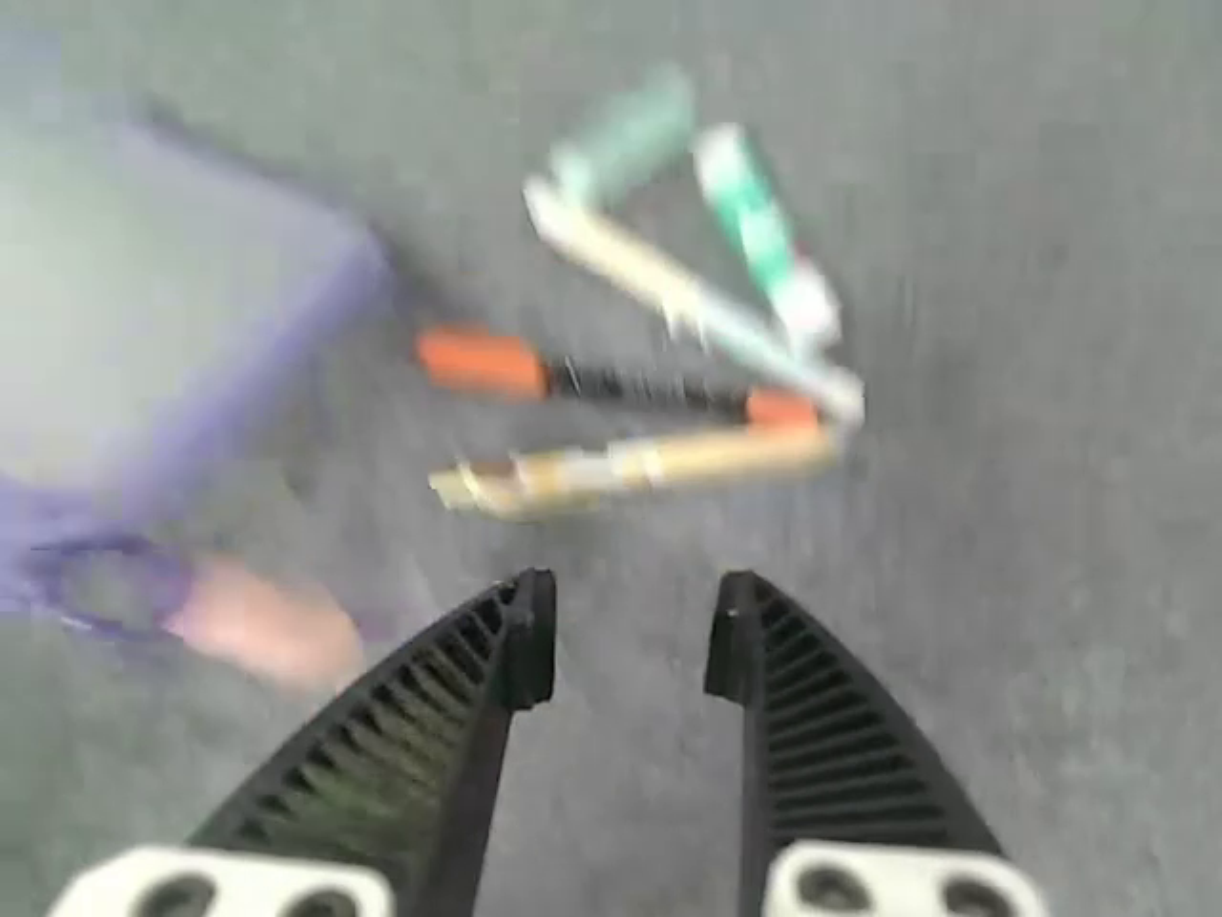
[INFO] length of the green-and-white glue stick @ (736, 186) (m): 0.102
